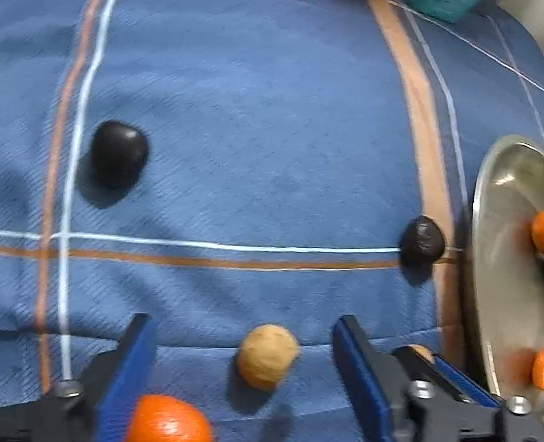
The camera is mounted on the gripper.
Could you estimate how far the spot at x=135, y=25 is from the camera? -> approx. 166 millimeters
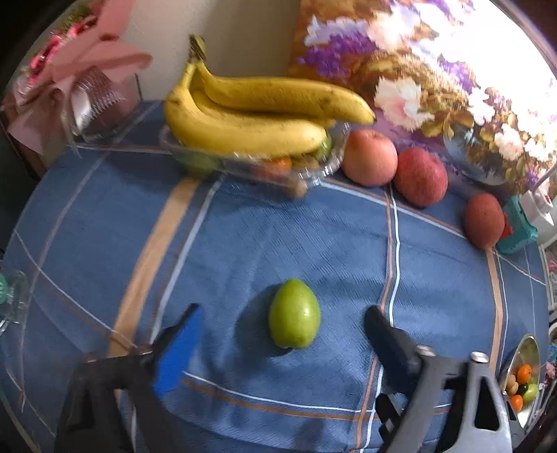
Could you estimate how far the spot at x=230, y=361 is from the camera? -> approx. 145 millimeters
